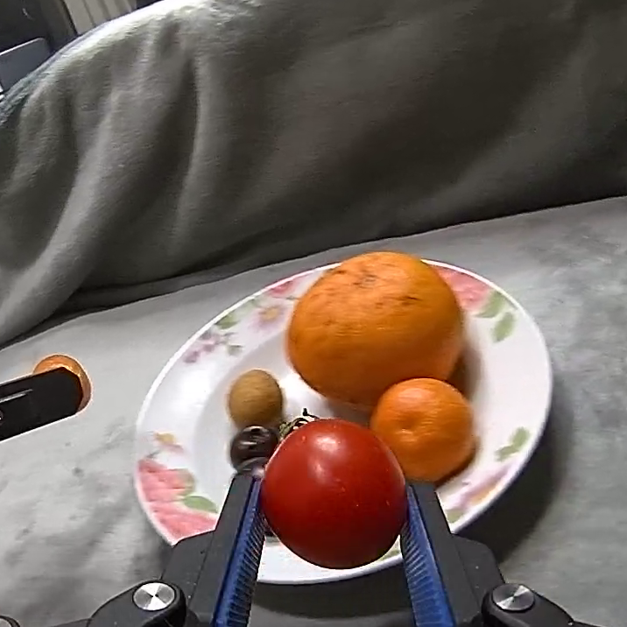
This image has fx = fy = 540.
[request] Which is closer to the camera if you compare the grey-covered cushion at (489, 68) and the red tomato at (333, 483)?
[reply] The red tomato
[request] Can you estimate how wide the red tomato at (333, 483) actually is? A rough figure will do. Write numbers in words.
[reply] Thirty-one millimetres
